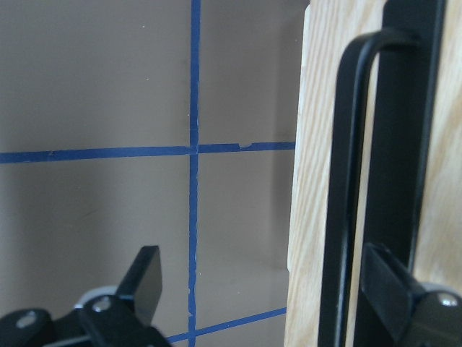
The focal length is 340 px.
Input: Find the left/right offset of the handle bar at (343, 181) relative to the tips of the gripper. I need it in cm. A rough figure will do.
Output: 3 to the right
